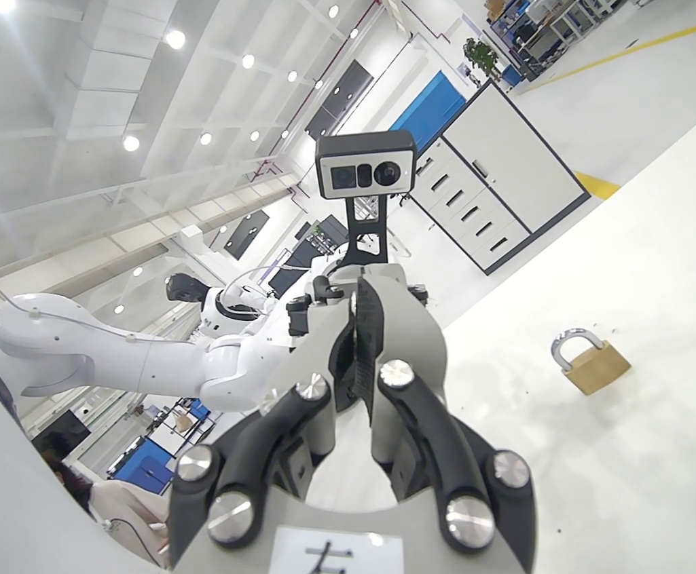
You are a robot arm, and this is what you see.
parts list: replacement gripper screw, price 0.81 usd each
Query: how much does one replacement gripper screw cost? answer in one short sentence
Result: one replacement gripper screw costs 0.81 usd.
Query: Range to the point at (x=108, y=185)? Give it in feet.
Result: The depth is 12.2 ft.
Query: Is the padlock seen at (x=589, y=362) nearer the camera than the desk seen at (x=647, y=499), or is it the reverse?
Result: The desk is closest.
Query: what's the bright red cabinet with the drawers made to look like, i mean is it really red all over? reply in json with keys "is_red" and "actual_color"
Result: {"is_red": false, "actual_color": "white with dark edges"}
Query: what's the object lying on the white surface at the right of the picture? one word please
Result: padlock
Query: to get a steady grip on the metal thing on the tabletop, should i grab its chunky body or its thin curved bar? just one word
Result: body
